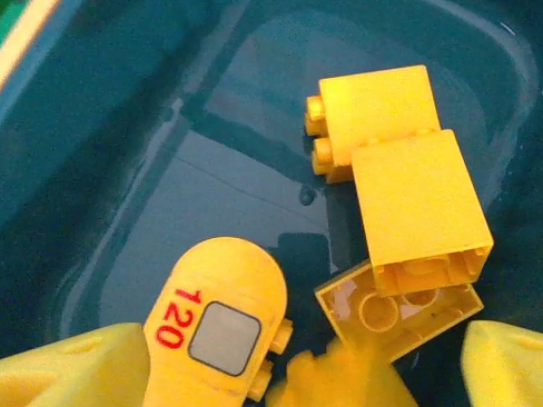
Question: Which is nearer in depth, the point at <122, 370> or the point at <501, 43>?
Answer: the point at <122, 370>

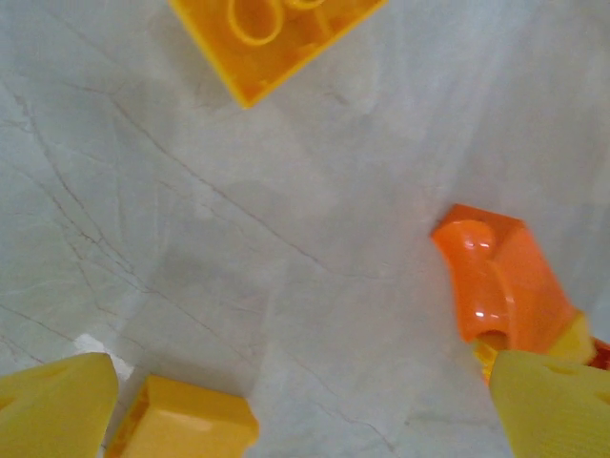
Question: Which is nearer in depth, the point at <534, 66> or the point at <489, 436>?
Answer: the point at <534, 66>

